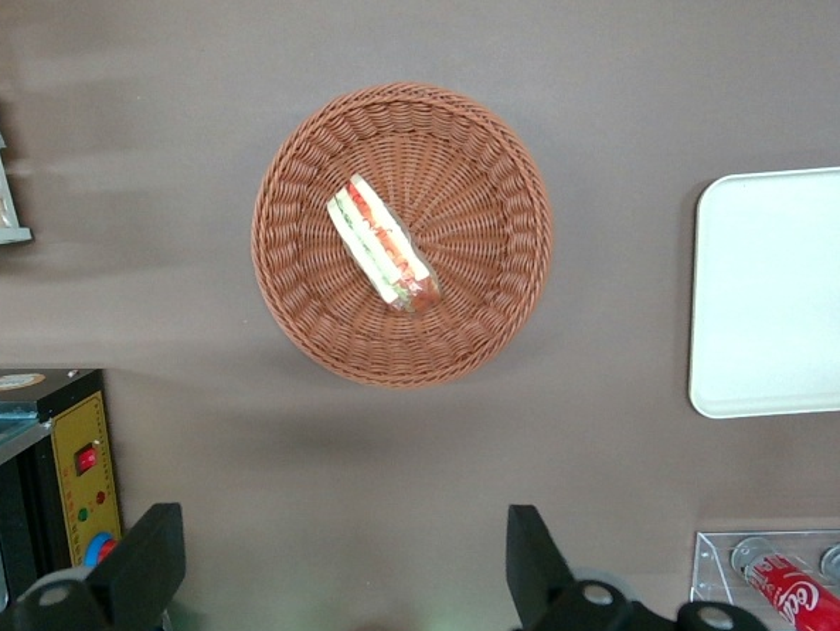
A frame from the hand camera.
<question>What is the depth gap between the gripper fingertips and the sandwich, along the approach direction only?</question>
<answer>Roughly 34.5cm ahead of the tips.</answer>
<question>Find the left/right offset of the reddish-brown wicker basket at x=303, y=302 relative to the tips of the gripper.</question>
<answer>Roughly 7.7cm left.</answer>
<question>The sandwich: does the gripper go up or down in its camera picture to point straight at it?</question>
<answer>Go up to aim at the sandwich.</answer>
